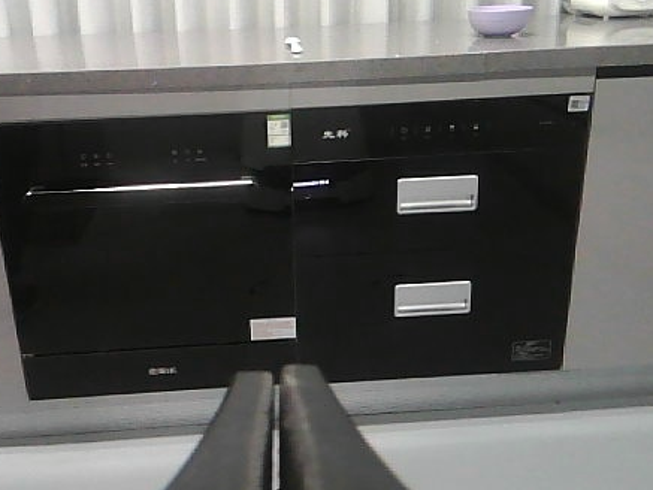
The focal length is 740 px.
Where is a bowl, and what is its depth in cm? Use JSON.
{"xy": [495, 20], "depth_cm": 151.0}
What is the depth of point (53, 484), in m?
1.504
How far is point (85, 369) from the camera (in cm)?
157.3
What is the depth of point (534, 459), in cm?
152.3
